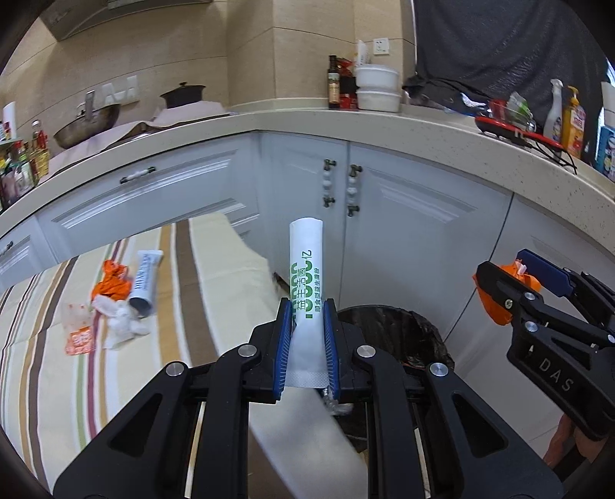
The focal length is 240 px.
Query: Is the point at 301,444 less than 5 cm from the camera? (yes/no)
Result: No.
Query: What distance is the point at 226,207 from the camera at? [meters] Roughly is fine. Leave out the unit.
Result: 0.78
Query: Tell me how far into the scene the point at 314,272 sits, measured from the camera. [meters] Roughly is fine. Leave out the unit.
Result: 0.12
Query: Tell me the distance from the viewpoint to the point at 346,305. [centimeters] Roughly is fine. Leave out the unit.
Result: 71
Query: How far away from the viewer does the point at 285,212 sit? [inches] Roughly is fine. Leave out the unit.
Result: 31
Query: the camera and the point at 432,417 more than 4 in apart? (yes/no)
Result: No.
